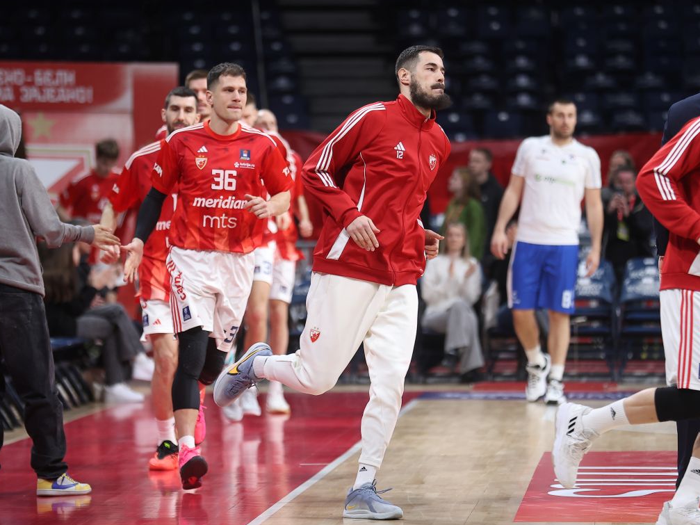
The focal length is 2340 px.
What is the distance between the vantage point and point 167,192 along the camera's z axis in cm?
1206

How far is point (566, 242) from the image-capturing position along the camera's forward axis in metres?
17.8

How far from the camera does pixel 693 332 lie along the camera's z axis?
8.88 meters

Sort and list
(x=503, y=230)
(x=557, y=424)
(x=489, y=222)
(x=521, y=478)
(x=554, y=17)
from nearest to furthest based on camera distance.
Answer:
1. (x=557, y=424)
2. (x=521, y=478)
3. (x=503, y=230)
4. (x=489, y=222)
5. (x=554, y=17)

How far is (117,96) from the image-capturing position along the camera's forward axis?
24.2 metres

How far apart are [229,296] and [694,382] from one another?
3.78 metres

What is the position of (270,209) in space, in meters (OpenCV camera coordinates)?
(-0.39, -0.26, 11.65)

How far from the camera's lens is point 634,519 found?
9.54 metres

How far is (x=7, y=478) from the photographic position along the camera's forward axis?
488 inches

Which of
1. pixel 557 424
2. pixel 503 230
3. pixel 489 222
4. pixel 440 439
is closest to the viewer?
pixel 557 424

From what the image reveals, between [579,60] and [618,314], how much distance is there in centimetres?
1053

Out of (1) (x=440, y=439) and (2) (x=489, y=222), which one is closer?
(1) (x=440, y=439)

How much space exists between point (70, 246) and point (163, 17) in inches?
625

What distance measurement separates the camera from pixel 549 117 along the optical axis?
1790 cm

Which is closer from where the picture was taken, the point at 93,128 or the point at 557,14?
the point at 93,128

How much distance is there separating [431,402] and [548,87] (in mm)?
14292

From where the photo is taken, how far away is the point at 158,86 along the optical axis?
24.1m

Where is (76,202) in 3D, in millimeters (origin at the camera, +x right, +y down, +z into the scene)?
(-2672, -591, 22841)

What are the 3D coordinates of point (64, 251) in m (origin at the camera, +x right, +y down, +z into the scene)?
(-2.27, -0.09, 18.53)

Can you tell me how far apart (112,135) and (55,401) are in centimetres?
1308

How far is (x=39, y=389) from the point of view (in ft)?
36.7

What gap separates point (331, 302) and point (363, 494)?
822mm

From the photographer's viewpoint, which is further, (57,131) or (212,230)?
(57,131)
